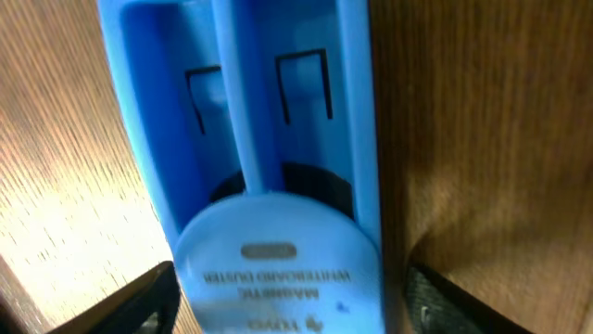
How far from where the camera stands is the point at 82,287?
122mm

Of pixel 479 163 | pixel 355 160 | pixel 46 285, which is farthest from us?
pixel 46 285

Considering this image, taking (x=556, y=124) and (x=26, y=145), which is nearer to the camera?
(x=556, y=124)

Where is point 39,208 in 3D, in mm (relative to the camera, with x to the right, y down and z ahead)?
(-93, 15, 109)

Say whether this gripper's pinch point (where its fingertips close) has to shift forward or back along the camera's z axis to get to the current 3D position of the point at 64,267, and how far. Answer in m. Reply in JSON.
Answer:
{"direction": "forward", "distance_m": 0.025}

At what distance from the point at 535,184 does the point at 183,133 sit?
9.6cm

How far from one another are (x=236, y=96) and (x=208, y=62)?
0.018 metres

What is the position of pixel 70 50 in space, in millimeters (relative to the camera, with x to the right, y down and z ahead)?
(-63, -33, 85)

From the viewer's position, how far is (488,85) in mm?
74

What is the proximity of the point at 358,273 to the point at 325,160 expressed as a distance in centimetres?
2.8

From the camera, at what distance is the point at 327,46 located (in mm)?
68

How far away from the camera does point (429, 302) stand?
78 millimetres

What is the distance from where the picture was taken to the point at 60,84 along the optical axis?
0.292 feet

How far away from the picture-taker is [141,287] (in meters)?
0.074

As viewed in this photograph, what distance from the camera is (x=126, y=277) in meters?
0.117

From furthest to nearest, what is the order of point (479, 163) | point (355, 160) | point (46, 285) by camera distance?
1. point (46, 285)
2. point (479, 163)
3. point (355, 160)

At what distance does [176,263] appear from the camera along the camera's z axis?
7.4 cm

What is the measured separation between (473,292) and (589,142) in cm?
5.6

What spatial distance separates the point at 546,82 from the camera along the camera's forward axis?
72mm

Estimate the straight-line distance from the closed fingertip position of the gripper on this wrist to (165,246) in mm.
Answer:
48

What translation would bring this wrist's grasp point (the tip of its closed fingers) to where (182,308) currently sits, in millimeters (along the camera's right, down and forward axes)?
(-45, 23, 26)

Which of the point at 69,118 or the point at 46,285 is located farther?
the point at 46,285

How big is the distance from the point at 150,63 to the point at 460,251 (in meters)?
0.101

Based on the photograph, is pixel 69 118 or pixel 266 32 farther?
pixel 69 118

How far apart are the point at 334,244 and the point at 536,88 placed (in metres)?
0.063

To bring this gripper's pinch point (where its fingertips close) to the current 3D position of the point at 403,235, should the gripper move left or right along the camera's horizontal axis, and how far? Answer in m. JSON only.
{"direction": "right", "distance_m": 0.035}

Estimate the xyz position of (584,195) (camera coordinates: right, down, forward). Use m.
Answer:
(0.079, 0.008, 0.082)
